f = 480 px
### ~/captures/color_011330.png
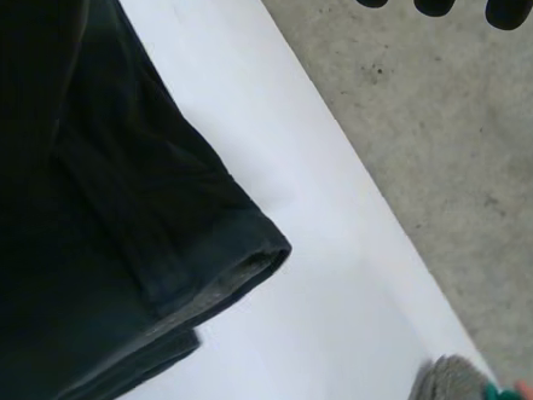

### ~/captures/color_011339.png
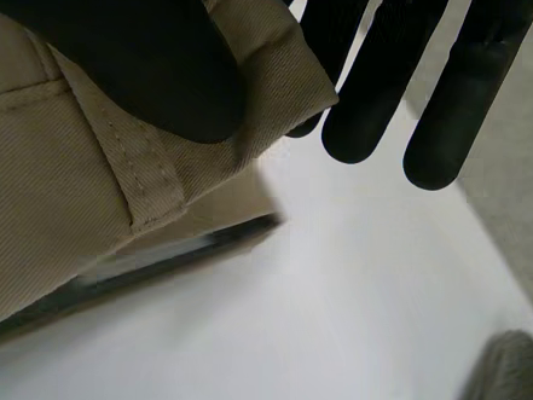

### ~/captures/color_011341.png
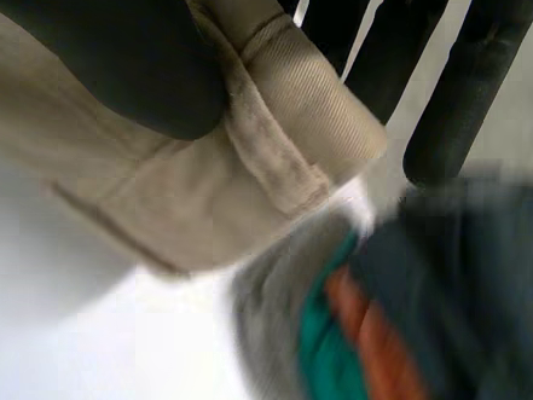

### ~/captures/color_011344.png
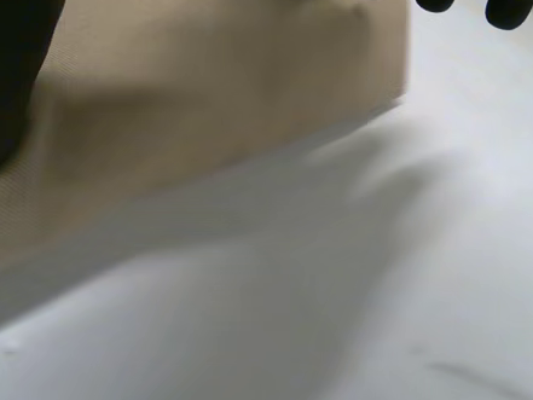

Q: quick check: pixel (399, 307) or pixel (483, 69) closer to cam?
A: pixel (399, 307)
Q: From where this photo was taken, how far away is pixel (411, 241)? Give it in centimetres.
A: 18.8
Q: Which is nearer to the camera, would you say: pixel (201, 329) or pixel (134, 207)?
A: pixel (201, 329)
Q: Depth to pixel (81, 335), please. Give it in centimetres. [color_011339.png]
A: 18.2
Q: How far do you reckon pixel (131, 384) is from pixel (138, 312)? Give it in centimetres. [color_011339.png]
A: 2.9
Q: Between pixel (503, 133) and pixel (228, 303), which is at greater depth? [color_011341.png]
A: pixel (503, 133)
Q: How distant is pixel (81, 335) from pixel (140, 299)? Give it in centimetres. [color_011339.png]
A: 3.0
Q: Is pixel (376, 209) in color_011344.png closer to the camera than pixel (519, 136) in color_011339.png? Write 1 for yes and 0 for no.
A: 1
